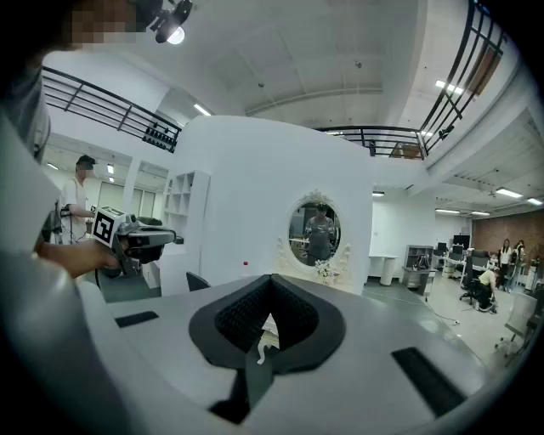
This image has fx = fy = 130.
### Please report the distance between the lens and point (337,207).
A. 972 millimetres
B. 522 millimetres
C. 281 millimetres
A

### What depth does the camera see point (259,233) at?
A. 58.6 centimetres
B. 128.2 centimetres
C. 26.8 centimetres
B

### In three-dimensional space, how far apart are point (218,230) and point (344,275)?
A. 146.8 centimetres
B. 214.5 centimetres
A

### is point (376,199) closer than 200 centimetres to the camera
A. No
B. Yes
A

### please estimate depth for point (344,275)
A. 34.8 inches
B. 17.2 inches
A

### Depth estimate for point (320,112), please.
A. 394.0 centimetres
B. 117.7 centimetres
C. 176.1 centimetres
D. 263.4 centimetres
A

